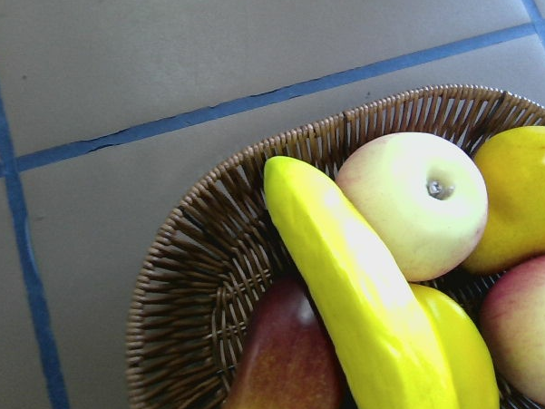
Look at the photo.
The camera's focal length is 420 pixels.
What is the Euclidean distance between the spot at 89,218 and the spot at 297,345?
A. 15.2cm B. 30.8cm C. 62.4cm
A. 15.2cm

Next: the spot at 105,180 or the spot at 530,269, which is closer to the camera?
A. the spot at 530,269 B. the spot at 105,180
A. the spot at 530,269

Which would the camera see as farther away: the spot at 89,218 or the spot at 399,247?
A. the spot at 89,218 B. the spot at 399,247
A. the spot at 89,218

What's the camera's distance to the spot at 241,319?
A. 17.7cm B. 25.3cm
B. 25.3cm

